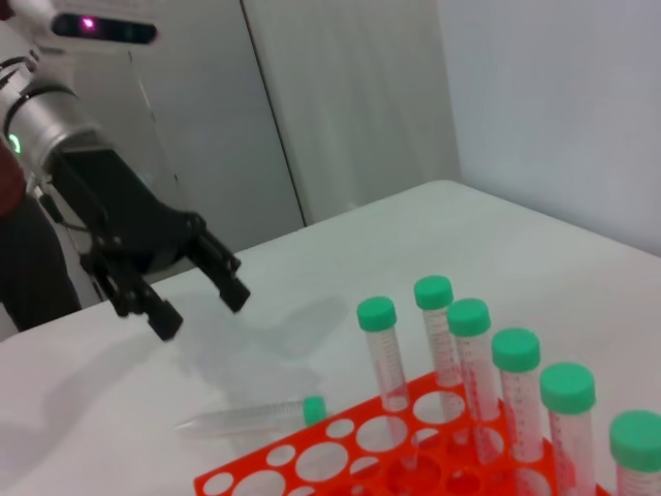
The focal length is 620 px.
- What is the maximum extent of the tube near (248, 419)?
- Approximately 11.6 cm.
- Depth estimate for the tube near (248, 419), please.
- Approximately 47.7 cm.
